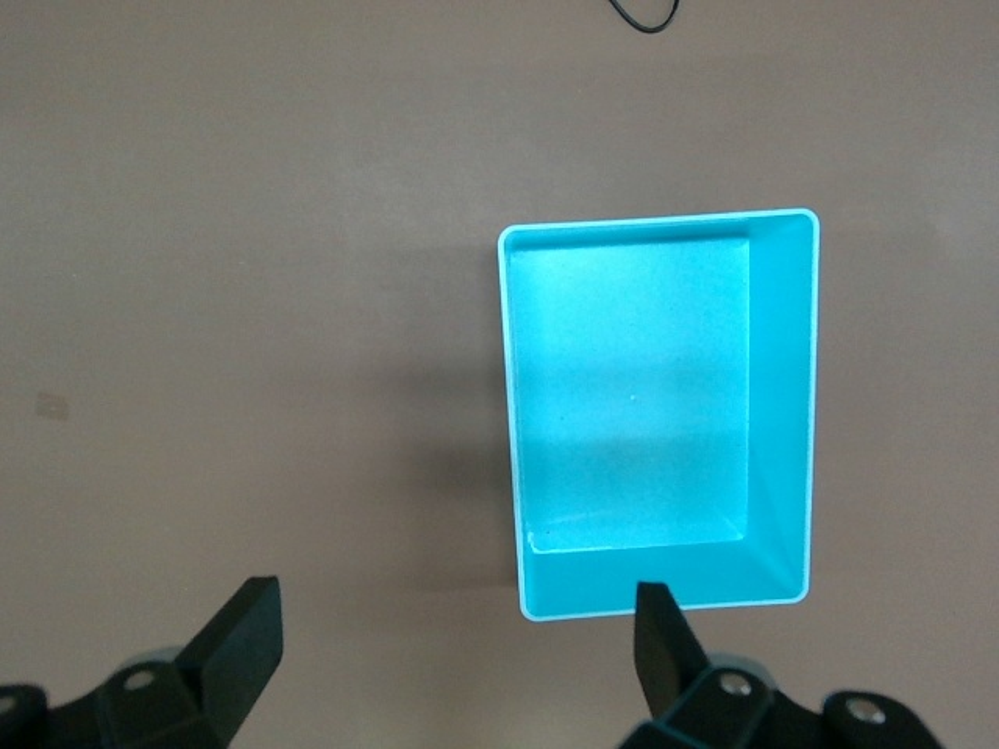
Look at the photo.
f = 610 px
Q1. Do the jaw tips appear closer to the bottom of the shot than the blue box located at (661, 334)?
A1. Yes.

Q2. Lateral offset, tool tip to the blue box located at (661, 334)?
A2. Right: 160 millimeters.

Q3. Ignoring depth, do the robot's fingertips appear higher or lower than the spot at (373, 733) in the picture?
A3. Higher.

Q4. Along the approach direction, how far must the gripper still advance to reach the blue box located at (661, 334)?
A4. 401 millimeters.

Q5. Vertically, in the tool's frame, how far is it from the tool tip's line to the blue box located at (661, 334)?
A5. Up: 53 millimeters.

